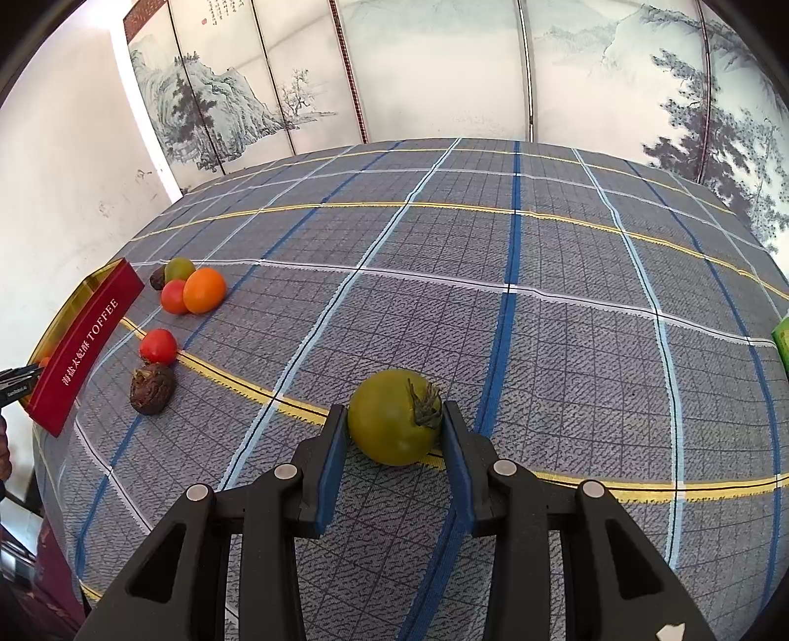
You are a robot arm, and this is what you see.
Query: is the green tomato at (x=395, y=408) too wide for a gripper opening of 7 cm?
Result: Nope
Query: Toward which side of the frame must the green tomato at (x=395, y=408) be moved to get to the smooth green fruit at (x=179, y=267)? Say left or right.
Result: Left
Query: Down or up: in the picture, where is the round orange fruit at (x=203, y=290) compared with the green tomato at (x=395, y=408)?
Result: Up
Query: Along the camera's axes, how far is it from the dark brown wrinkled fruit at (x=152, y=381) to the round orange fruit at (x=203, y=290) in each of left/right, up/down and forward/back?
Result: Right: 0.7 cm / up: 6.5 cm / forward: 5.4 cm
Query: Which direction in the image, down or up, should the smooth green fruit at (x=179, y=267) be moved toward the dark brown wrinkled fruit at (x=152, y=381)?
Result: Down
